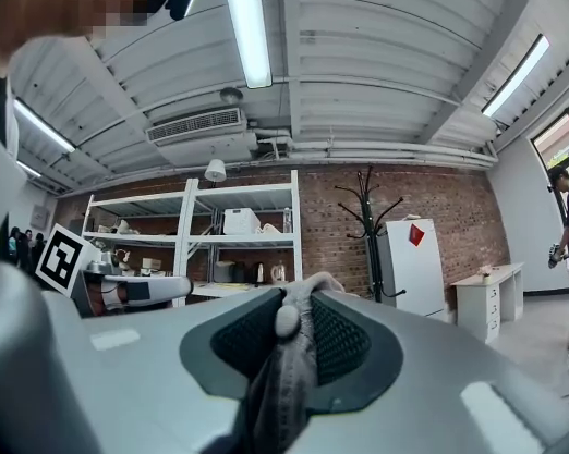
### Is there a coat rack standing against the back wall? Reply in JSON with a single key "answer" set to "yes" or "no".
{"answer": "yes"}

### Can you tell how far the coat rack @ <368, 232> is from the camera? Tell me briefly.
The coat rack @ <368, 232> appears at a camera distance of 0.81 metres.

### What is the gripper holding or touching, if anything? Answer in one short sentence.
The gripper is holding a bunched-up grey piece of fabric.

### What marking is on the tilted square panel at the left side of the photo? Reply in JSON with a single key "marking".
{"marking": "a black and white square fiducial-style code"}

